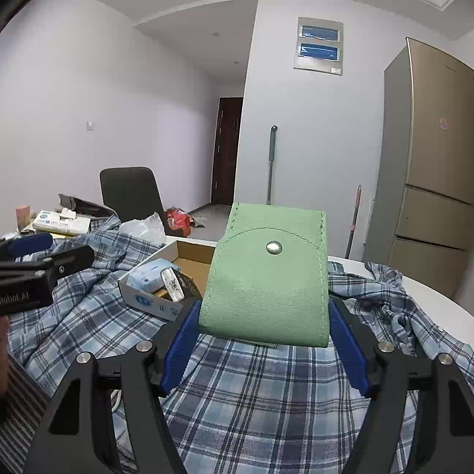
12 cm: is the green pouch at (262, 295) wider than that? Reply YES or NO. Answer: NO.
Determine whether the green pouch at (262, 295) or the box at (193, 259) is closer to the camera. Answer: green pouch
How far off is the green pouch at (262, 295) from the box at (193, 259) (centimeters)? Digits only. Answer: 35.5
